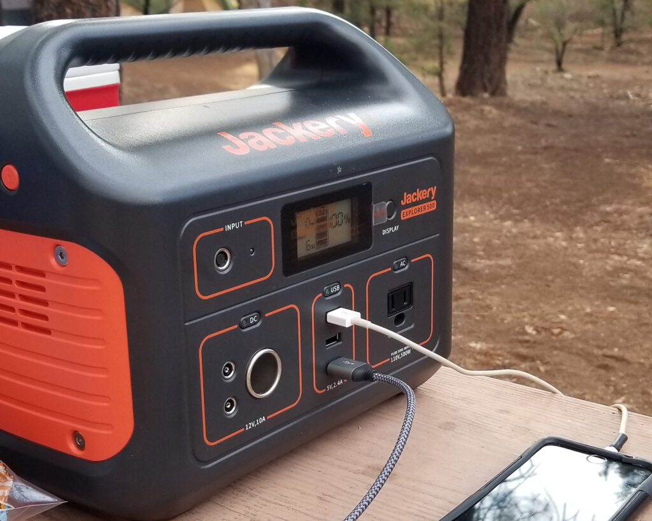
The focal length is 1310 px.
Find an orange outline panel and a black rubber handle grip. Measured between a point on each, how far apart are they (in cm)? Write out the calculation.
Orange outline panel: at (270, 415), depth ≈ 71.2 cm
Black rubber handle grip: at (202, 38), depth ≈ 72.3 cm
Offset across the image ≈ 21.0 cm
Depth offset = 72.3 - 71.2 = 1.1 cm
Total distance = √(offset across the image² + depth offset²) = √(21.0² + 1.1²) = 21.0 cm
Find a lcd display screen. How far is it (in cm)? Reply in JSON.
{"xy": [326, 227], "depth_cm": 71.8}
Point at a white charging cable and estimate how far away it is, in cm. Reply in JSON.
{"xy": [357, 320], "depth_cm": 74.0}
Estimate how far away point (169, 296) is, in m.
0.64
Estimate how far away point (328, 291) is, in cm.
73.0
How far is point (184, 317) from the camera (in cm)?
64.6
